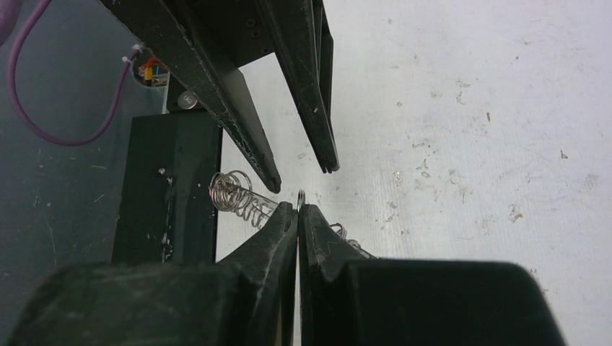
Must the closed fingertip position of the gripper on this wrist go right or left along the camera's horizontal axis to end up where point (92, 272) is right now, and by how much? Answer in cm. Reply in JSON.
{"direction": "left", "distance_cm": 2.0}

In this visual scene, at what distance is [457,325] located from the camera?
3.0 centimetres

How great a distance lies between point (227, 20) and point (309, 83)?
54 mm

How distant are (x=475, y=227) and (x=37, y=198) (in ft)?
1.88

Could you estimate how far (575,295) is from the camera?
0.32 m

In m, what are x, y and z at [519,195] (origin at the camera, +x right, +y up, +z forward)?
(0.249, -0.027, 0.357)

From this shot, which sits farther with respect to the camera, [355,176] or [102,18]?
[102,18]

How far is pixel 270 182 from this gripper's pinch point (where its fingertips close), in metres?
0.02

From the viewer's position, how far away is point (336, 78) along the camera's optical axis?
0.43m

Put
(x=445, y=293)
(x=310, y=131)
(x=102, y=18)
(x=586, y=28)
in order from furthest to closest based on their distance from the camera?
(x=102, y=18) → (x=586, y=28) → (x=310, y=131) → (x=445, y=293)

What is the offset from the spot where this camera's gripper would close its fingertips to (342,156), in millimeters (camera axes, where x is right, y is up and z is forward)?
(52, 39, 249)

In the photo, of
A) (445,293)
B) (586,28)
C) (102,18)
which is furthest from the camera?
(102,18)

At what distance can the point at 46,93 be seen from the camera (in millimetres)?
491

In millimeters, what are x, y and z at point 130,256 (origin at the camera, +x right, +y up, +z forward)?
(-217, -105, 389)

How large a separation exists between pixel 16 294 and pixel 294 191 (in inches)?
14.97

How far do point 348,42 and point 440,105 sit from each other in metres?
0.16

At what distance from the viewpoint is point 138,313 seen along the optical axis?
0.03 m

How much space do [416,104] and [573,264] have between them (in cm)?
24.7

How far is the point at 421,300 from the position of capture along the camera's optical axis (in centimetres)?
3.2

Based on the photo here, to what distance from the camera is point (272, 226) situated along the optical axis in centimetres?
10.9

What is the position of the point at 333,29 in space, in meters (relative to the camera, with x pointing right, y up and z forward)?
(0.043, 0.211, 0.461)

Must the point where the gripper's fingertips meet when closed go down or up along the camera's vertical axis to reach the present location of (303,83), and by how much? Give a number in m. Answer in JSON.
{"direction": "up", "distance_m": 0.053}

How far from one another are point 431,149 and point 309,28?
1.026 ft

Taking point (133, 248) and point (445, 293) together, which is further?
point (133, 248)

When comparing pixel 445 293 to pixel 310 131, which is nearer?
pixel 445 293

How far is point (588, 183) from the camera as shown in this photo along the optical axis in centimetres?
35.2

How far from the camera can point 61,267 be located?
0.40 m
